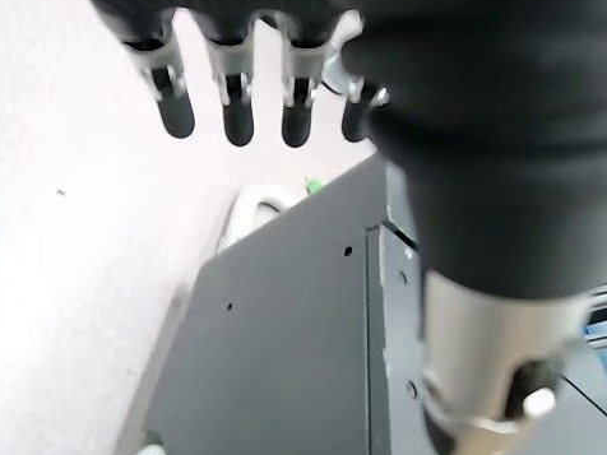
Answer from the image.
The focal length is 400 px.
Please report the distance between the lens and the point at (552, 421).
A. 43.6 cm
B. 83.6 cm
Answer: A
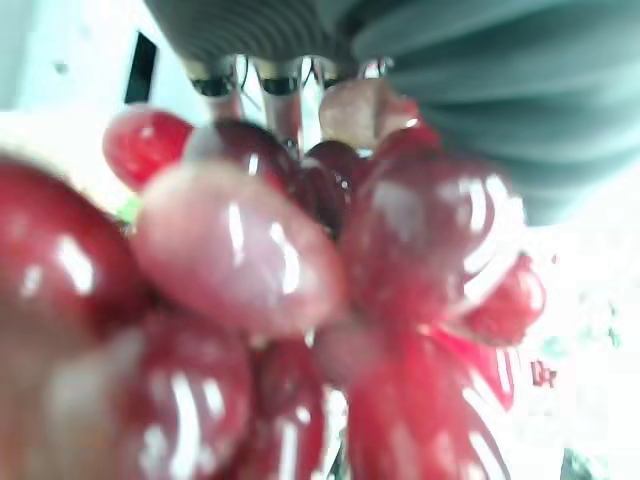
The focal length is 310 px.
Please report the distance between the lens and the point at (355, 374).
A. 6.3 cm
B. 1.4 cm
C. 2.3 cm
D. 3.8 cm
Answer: A
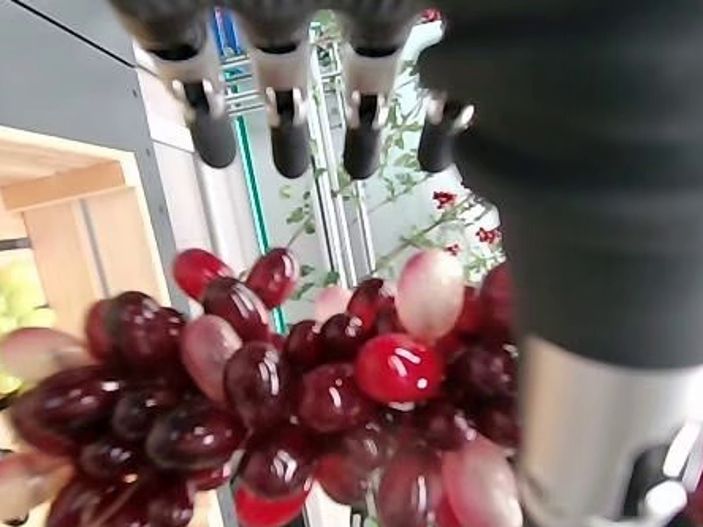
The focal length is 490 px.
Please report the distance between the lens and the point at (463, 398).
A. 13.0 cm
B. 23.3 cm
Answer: A
